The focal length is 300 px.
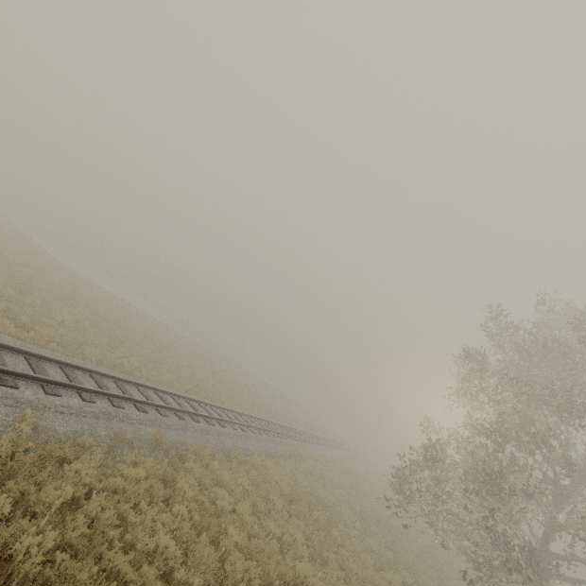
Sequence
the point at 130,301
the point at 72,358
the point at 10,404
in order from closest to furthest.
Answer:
the point at 10,404 → the point at 72,358 → the point at 130,301

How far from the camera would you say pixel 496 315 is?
14954 mm

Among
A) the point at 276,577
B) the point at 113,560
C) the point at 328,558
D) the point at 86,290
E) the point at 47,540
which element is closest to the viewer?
the point at 47,540

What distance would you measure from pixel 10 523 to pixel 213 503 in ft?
18.3

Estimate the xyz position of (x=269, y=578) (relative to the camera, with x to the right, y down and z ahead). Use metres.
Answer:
(-0.58, 7.13, 7.51)

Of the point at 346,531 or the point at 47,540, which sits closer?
the point at 47,540

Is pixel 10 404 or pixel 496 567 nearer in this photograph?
pixel 10 404

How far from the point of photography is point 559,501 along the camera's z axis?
565 inches

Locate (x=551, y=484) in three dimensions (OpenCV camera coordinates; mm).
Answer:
(11173, 8307, 12993)

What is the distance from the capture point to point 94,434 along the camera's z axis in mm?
8147

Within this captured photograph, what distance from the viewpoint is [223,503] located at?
9052mm

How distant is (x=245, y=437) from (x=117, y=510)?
10388 millimetres

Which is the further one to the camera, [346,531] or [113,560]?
[346,531]

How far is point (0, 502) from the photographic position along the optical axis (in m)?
4.81

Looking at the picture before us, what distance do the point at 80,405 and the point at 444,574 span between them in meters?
20.8

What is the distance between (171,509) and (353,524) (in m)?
11.8

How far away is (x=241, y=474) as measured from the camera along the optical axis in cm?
1236

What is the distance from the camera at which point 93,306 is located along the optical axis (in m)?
23.0

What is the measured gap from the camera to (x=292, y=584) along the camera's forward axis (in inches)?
321

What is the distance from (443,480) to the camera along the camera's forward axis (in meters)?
15.5

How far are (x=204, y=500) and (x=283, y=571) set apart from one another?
9.79 feet
